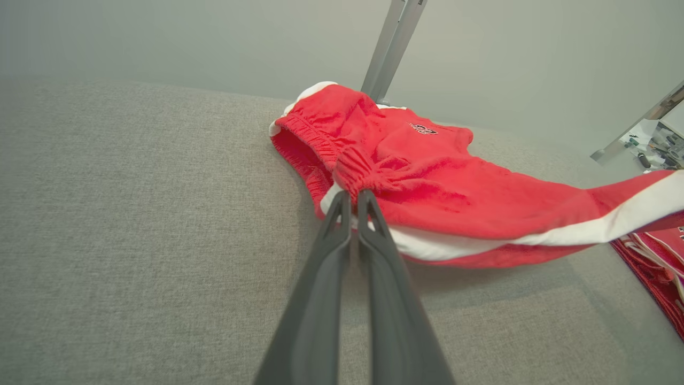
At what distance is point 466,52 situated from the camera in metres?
0.641

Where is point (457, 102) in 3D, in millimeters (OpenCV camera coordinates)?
(334, -237, 750)

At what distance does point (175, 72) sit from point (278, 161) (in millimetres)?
459

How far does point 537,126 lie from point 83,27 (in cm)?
123.7

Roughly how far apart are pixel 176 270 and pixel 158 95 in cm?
21.8

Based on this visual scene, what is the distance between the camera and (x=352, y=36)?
560 mm

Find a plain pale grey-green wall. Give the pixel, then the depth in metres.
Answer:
(161, 37), 0.485 metres

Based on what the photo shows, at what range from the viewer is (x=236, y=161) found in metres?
0.239

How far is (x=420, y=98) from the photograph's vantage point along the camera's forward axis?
72.1cm

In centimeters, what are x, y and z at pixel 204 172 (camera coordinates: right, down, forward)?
(-11.7, -1.0, 22.1)

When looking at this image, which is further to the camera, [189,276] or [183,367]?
[189,276]

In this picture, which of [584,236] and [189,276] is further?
[584,236]

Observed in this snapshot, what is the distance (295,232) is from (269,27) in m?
0.480

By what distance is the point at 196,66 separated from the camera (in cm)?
53.7

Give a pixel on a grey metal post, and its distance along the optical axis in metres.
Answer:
[393, 43], 0.592 metres

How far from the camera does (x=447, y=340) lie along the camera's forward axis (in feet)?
0.602

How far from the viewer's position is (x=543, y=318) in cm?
21.7

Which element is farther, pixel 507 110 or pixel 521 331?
pixel 507 110

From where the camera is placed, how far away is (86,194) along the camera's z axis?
0.593 ft
